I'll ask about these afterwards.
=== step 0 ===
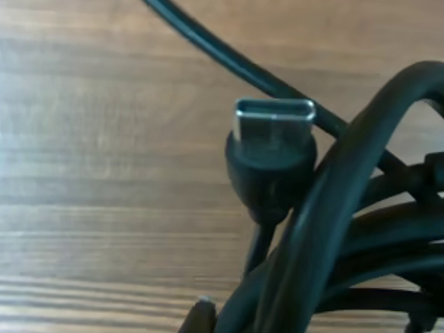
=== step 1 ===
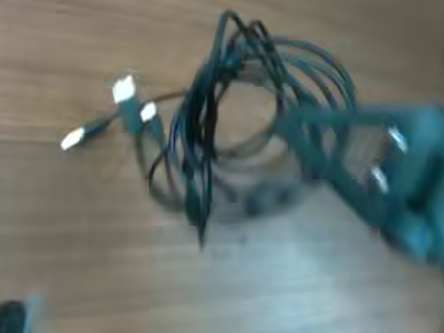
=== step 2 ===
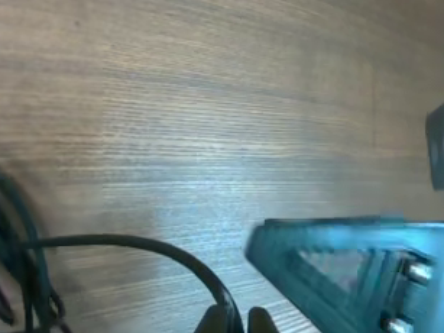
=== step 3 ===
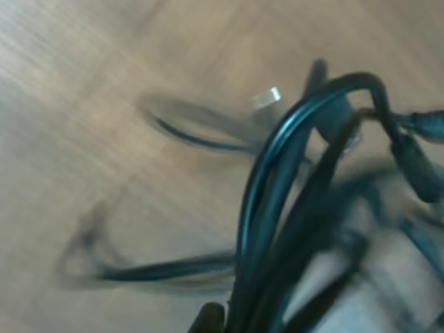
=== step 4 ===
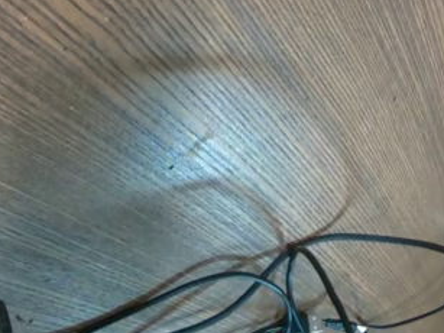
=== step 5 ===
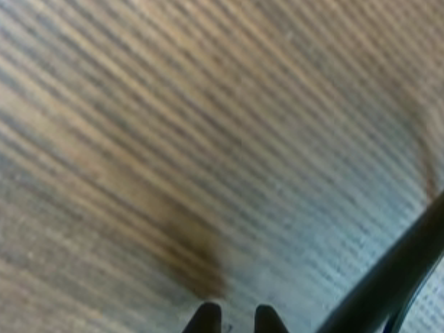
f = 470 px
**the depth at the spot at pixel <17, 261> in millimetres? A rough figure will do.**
About 95 millimetres

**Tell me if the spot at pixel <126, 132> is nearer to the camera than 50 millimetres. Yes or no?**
No

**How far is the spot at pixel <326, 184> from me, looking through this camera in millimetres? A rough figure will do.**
About 104 millimetres

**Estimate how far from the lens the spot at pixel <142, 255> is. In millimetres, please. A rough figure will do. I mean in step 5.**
About 101 millimetres

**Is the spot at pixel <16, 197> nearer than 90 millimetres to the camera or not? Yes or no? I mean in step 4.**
No

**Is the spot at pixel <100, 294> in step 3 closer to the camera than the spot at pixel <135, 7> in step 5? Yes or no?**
No

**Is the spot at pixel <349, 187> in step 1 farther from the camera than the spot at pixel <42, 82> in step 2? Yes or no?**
No

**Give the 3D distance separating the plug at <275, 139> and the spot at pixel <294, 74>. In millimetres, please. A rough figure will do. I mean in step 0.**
About 182 millimetres

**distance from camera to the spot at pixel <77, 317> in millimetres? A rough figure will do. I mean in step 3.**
About 214 millimetres

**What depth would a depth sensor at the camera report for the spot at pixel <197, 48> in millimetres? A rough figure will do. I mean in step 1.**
About 410 millimetres

